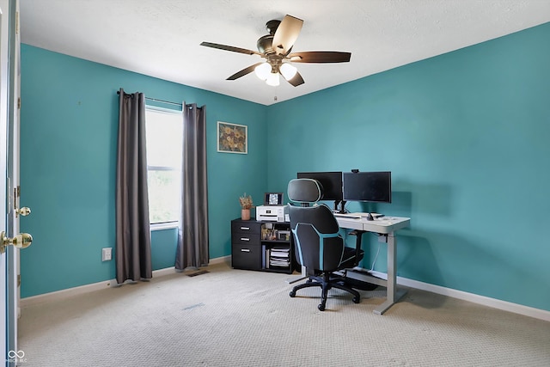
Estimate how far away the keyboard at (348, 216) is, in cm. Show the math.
Edge pixels: (334, 214), (360, 217)
Physical size ≈ 28.4 cm
Size in the image = √((360 − 334)² + (217 − 214)²) = 26 px
Focal length ≈ 290 px
Depth = focal length × physical size ÷ size in the image = 290 × 28.4 ÷ 26 = 316.8 cm
